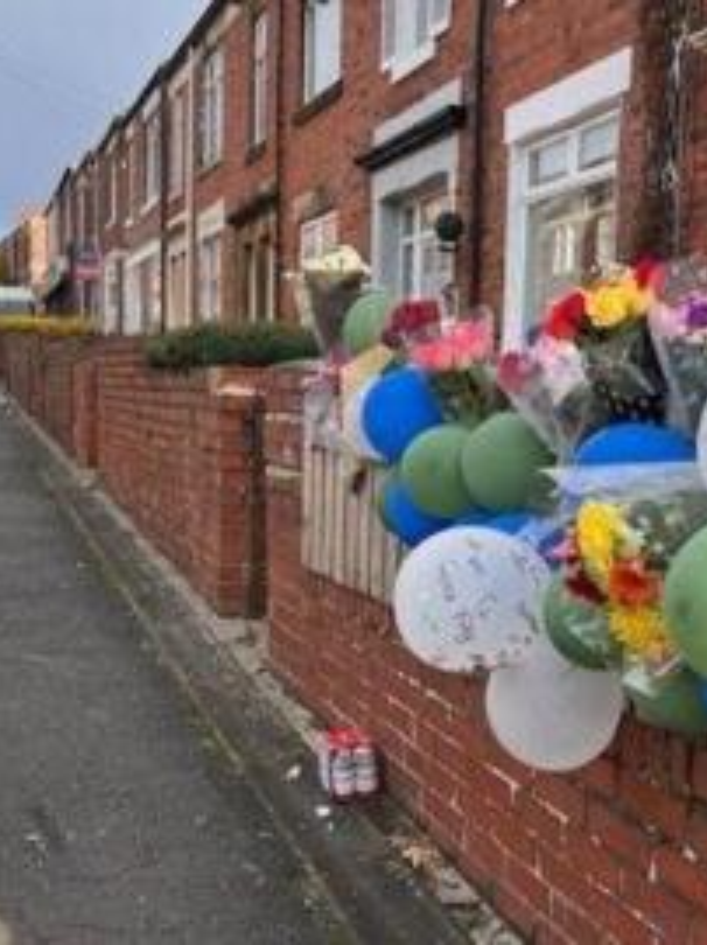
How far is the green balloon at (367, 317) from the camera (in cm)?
513.7
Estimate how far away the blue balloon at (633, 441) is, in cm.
295.9
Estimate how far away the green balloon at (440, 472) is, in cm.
384.8
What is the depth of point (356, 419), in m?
4.63
